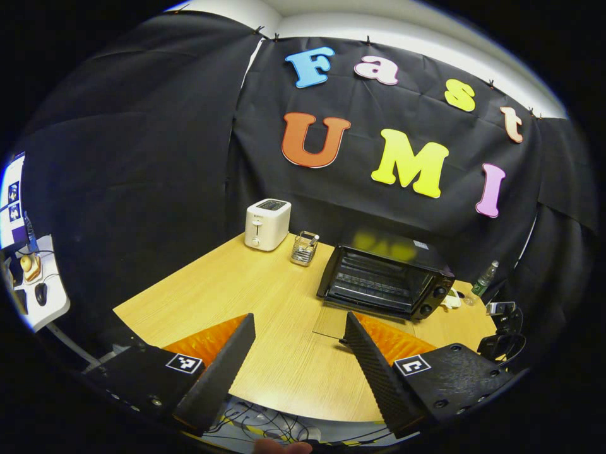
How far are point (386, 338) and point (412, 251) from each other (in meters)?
0.438

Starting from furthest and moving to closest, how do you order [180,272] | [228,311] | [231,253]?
[231,253] → [180,272] → [228,311]

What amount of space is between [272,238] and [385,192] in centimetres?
53.5

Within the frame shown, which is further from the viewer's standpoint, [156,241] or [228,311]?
[156,241]

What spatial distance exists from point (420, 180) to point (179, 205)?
42.32 inches

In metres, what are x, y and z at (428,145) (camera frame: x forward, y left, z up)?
(0.707, -0.559, 0.420)

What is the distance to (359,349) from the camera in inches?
4.21

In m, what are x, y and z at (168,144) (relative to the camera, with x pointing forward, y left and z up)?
(0.616, 0.545, 0.382)

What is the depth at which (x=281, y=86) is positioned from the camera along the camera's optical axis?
2.510 feet

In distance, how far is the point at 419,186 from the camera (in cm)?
77.6

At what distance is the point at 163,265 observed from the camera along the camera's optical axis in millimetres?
781

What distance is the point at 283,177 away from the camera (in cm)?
91.4

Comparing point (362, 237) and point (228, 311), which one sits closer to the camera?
point (228, 311)

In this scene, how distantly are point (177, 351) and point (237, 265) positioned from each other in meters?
0.532

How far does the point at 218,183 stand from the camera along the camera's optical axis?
2.932 ft

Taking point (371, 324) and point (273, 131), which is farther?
point (273, 131)

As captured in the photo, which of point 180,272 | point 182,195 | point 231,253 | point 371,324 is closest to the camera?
point 371,324

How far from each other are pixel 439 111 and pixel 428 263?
32.23 inches

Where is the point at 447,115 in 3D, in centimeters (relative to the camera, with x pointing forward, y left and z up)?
(61.4, -66.8, 60.2)

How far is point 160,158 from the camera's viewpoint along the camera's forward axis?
61.5 cm

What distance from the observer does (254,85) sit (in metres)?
0.748

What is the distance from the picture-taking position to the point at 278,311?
0.440 m

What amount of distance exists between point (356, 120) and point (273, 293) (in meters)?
0.843
